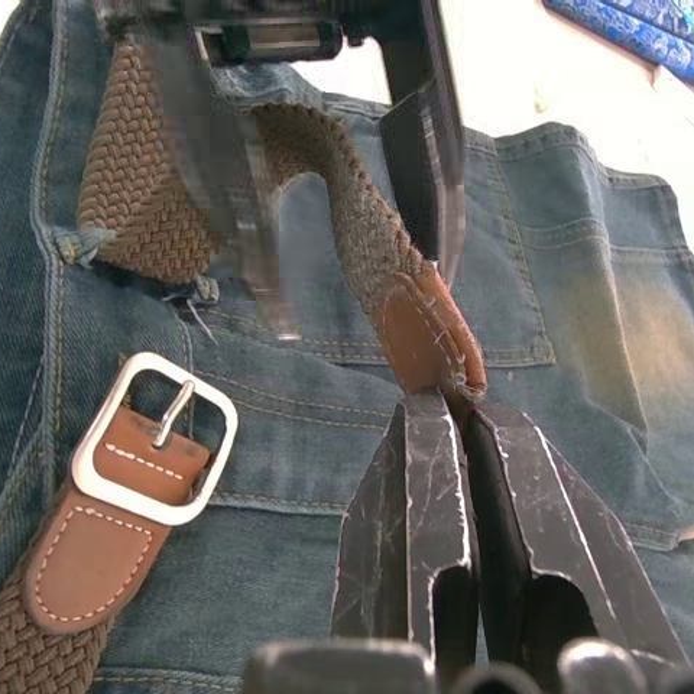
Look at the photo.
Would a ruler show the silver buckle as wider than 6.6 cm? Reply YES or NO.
NO

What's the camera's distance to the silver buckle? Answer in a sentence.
The distance from the camera to the silver buckle comes out to 15.5 cm.

